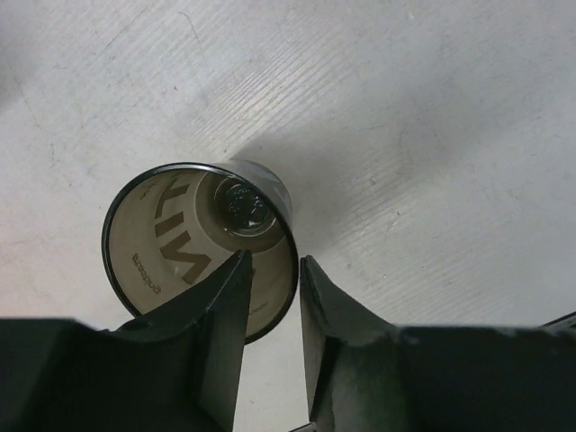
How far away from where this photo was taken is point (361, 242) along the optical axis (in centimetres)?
23.9

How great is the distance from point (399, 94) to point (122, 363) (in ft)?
0.675

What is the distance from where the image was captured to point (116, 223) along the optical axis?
6.13 inches

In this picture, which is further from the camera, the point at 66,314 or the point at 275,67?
the point at 66,314

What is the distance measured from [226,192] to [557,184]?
202 millimetres

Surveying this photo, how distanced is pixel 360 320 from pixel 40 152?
26.9 cm

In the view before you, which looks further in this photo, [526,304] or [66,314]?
[66,314]

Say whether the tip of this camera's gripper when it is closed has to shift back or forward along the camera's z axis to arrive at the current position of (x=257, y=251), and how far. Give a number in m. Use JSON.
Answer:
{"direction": "forward", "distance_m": 0.080}

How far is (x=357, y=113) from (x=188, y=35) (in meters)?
0.112

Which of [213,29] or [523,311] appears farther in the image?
[523,311]

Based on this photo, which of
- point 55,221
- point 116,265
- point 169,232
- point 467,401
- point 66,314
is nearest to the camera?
point 467,401

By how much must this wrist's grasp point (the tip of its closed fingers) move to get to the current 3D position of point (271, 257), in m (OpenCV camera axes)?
(-0.004, 0.005, 0.063)

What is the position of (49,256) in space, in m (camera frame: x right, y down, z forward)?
(-0.190, 0.029, 0.281)

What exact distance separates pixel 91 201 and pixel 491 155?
10.70 inches

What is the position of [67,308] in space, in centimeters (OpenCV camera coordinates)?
(-18.6, 7.5, 29.7)

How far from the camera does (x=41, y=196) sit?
26.4cm

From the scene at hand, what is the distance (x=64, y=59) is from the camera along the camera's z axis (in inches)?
8.96

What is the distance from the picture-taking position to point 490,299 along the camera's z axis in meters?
0.239

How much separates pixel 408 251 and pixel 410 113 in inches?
3.49

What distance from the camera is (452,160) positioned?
8.39 inches

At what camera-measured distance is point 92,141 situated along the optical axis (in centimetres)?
24.3

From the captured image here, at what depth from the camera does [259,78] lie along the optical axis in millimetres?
214

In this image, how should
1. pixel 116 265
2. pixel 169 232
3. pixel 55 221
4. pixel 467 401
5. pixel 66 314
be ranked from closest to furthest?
1. pixel 467 401
2. pixel 116 265
3. pixel 169 232
4. pixel 55 221
5. pixel 66 314

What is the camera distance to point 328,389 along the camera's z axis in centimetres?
5.5

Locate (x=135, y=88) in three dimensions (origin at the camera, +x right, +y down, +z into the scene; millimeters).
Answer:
(-97, -85, 227)

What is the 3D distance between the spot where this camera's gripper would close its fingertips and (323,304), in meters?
0.061

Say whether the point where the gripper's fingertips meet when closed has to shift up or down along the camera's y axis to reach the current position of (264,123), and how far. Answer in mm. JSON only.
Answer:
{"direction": "up", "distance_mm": 78}
